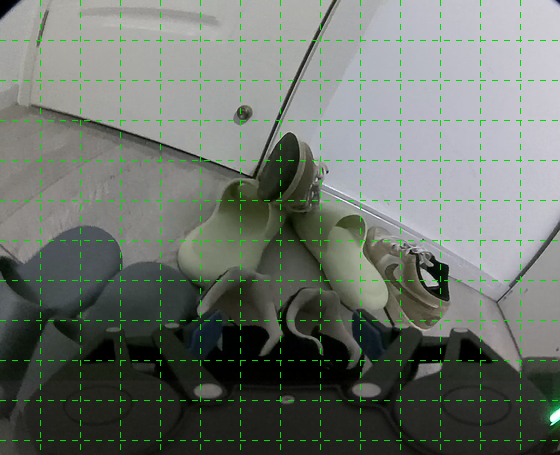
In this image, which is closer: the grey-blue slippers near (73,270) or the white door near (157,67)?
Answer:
the grey-blue slippers
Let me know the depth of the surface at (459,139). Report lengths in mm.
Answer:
440 mm
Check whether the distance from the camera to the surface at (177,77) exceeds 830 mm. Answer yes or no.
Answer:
no
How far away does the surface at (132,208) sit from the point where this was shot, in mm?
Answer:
376 mm
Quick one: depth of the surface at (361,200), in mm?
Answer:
546 mm
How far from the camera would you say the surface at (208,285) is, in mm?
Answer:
294 mm
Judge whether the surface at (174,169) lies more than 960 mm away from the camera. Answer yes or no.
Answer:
no
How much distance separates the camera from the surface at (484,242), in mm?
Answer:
548 mm
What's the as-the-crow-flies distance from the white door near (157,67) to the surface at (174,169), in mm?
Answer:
221 mm
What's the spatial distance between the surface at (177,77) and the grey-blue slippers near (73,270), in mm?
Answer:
405 mm
